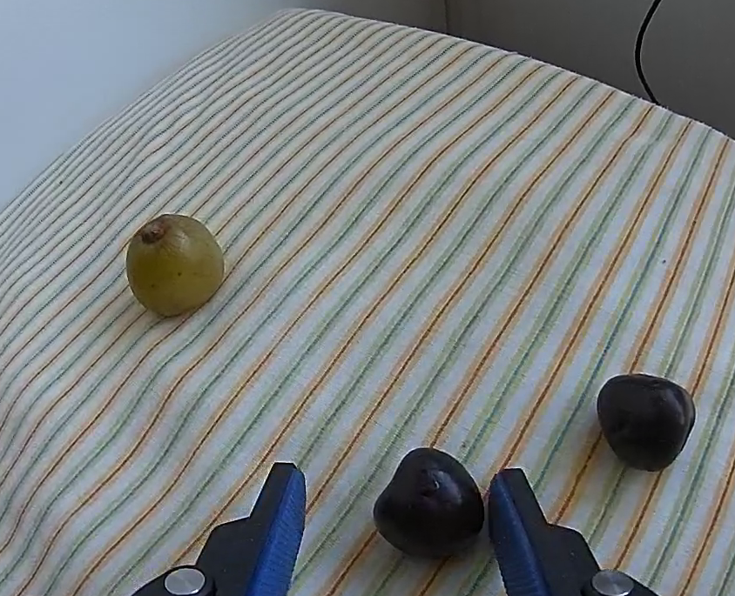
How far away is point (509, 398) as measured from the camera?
135 millimetres

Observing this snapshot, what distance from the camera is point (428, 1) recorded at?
435 millimetres

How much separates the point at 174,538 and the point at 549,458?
0.100 meters

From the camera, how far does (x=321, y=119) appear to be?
0.741 ft

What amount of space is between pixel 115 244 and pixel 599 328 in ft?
0.600

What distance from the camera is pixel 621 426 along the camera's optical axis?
11.0 cm

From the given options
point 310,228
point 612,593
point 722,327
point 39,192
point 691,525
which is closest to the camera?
point 612,593

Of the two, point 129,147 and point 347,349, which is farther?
point 129,147

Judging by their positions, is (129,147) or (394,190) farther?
(129,147)

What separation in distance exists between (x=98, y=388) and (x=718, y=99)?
1.417ft

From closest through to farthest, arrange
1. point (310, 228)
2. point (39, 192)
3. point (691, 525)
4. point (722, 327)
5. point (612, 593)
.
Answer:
point (612, 593), point (691, 525), point (722, 327), point (310, 228), point (39, 192)

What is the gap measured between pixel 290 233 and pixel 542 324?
0.091 meters

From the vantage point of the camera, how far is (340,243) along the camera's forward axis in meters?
0.179

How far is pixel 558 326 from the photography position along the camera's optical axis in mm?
145

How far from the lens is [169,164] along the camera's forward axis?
0.228m

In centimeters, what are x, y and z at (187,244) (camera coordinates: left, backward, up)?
(5.7, -16.4, 1.8)

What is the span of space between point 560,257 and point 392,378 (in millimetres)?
65

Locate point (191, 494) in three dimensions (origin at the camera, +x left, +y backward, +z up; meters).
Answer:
(0.049, -0.135, -0.053)

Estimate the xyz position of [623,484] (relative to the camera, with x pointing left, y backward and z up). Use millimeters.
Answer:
(-63, -115, -45)

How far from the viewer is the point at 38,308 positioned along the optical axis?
18.9 centimetres

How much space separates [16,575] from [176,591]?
103 millimetres

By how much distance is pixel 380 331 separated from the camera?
0.508 ft
